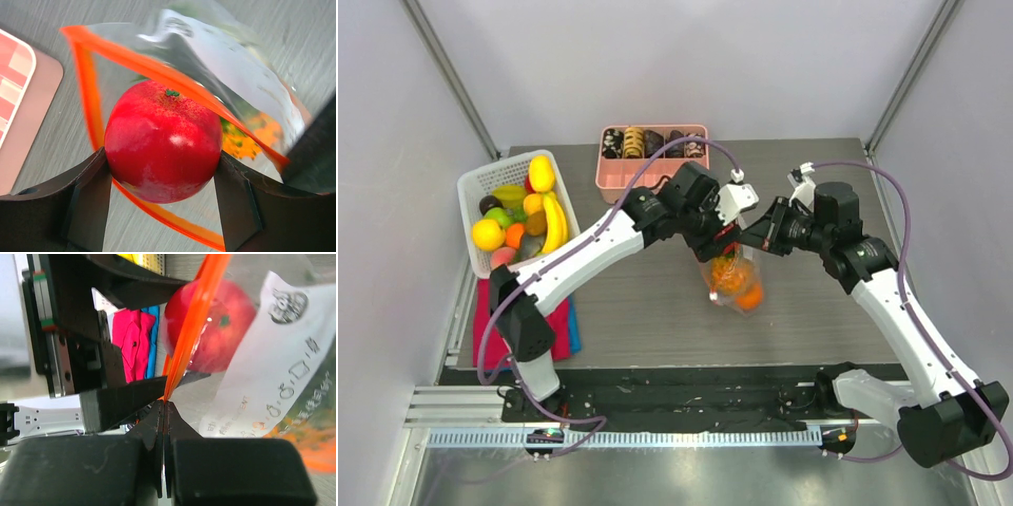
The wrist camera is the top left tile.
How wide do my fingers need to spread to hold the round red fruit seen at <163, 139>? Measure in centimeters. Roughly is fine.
approximately 7 centimeters
